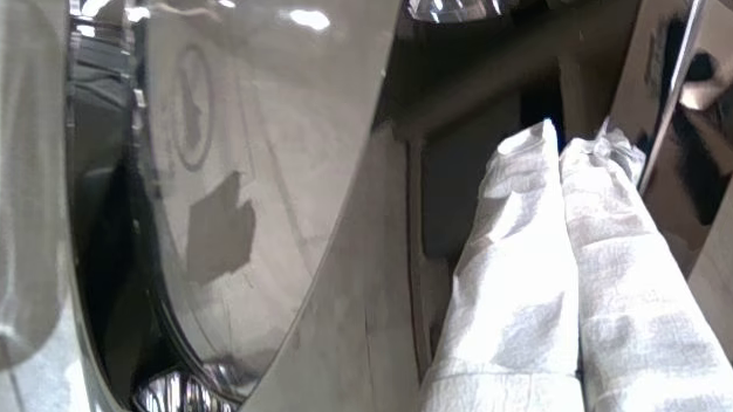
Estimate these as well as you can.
(1) farther from camera: the surface at column 727, row 266 or the surface at column 24, row 320?
Solution: the surface at column 727, row 266
(2) How far does the surface at column 9, row 59 lie from the point of view of this shot? A rough figure will do. Say it as you would aloud.
Solution: eight hundred seventy-eight millimetres
(3) Estimate the distance between the camera and the surface at column 39, row 310. A rough figure will do. Say it as you would aloud.
Solution: eight hundred forty millimetres
(4) How far off is the surface at column 39, row 310 from the surface at column 24, row 320? A rough figure will do. Say it as you would aloud.
Solution: sixteen millimetres
(5) In three-dimensional space, how far apart are the surface at column 9, row 59 and the surface at column 727, row 266? A rough figure will do. Say it as you would aloud.
Solution: one thousand three hundred ten millimetres
